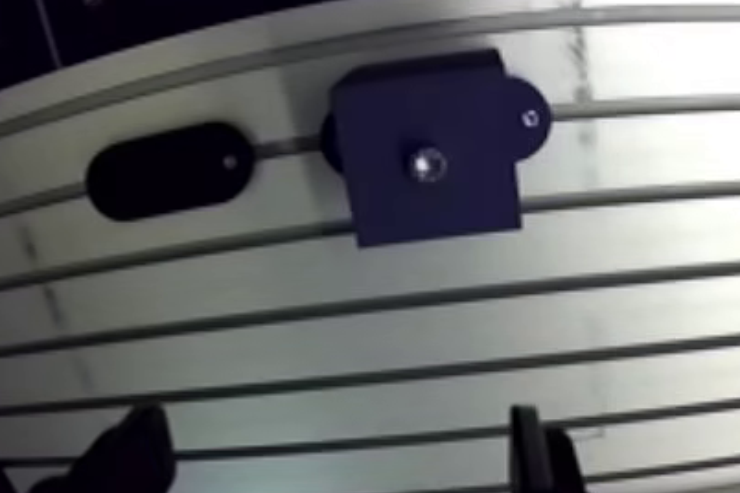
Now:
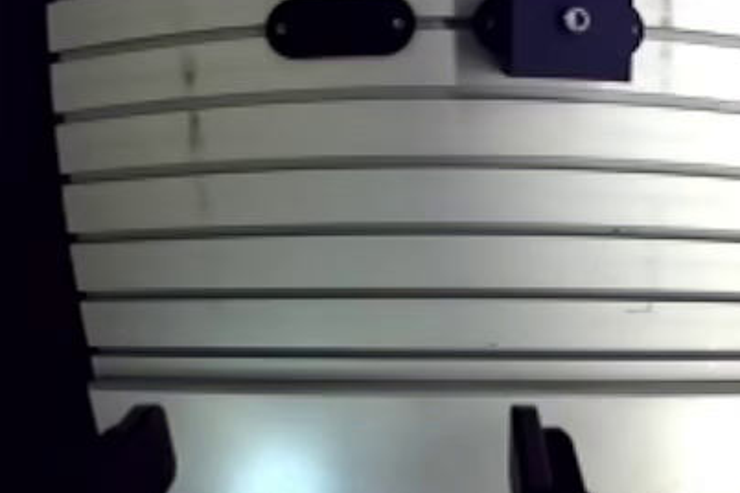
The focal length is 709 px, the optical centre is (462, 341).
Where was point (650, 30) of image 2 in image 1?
[560, 108]
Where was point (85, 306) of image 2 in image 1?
[9, 471]
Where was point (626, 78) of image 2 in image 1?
[514, 221]
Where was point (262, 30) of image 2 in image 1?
[85, 190]
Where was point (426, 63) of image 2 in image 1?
[277, 201]
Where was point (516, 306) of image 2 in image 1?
[442, 449]
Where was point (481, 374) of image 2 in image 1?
out of view
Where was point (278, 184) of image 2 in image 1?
[153, 352]
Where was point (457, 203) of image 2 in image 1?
[350, 352]
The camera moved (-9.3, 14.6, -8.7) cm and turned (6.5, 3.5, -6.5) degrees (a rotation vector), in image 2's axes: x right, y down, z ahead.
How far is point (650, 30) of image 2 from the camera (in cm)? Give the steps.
In image 1: (560, 108)
Lens distortion: too large to triangulate
Depth by eye ≈ 46.3 cm
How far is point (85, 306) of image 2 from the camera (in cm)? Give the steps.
In image 1: (9, 471)
Lens distortion: too large to triangulate
Depth by eye ≈ 53.3 cm
